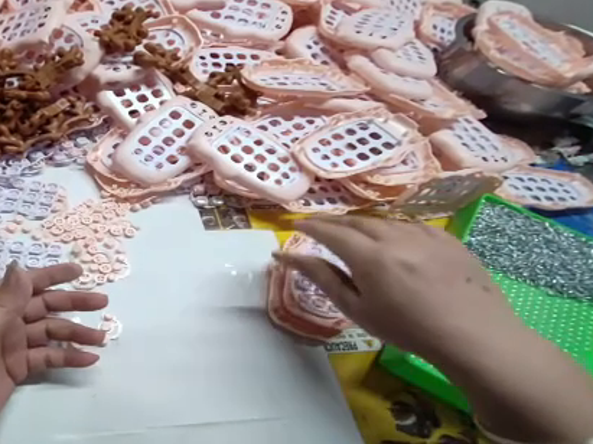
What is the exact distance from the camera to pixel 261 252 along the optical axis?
41.1 cm

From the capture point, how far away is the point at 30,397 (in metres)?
0.250

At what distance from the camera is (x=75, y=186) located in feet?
1.187

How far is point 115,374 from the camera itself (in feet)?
0.935

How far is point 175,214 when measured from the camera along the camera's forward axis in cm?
39.2

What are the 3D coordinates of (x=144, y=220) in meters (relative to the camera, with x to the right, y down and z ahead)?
(-0.120, -0.002, 0.374)

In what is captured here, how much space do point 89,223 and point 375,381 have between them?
25.9 centimetres

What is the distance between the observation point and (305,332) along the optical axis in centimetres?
37.9

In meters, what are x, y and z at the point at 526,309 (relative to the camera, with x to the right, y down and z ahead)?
(0.168, 0.096, 0.484)

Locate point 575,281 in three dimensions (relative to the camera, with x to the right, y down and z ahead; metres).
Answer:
(0.209, 0.067, 0.515)

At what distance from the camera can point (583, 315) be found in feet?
1.664

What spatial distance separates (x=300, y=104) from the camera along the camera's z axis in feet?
1.543

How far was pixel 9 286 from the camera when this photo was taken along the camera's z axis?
19.3 cm
